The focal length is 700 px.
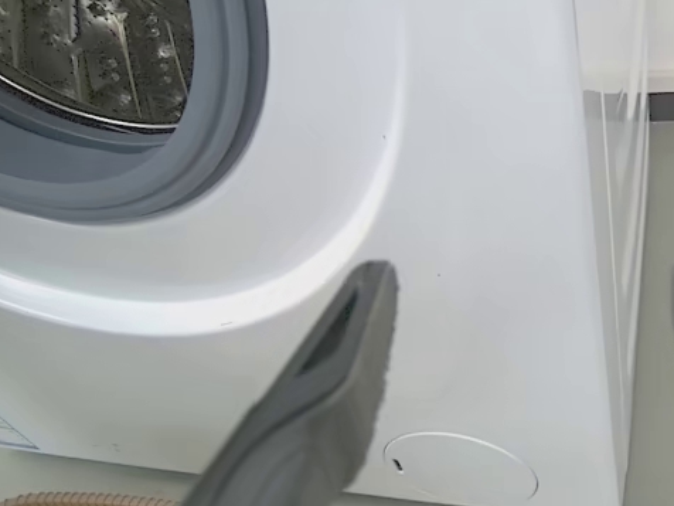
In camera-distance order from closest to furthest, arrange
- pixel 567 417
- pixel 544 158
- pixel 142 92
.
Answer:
pixel 544 158
pixel 567 417
pixel 142 92

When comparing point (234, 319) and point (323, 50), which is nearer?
point (323, 50)

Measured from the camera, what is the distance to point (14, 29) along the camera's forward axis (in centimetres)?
70.2

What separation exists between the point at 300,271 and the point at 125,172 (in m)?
0.11

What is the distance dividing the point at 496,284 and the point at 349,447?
0.901 ft

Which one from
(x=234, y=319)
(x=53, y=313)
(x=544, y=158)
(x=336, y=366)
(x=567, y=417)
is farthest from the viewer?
(x=53, y=313)

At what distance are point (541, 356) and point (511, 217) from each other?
10.5 cm

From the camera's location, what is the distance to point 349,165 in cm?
35.7

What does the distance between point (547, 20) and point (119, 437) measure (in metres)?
0.54

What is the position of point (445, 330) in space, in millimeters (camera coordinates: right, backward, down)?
(60, -395, 44)

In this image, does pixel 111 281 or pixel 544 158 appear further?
pixel 111 281

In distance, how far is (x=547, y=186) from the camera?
0.30 metres

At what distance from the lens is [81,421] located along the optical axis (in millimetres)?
655

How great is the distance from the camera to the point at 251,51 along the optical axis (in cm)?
33.4

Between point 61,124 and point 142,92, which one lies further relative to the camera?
point 142,92

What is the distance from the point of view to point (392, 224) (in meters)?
0.35

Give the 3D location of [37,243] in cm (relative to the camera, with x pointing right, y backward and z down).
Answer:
(-18.9, -51.3, -0.7)

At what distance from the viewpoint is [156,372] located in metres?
0.54

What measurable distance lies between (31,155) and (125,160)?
2.74 inches

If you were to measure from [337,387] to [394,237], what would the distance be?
10.55 inches

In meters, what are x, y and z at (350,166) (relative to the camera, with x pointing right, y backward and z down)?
(0.007, -0.355, -0.043)

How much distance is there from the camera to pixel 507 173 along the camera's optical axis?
300 mm

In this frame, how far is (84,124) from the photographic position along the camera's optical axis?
0.54 meters
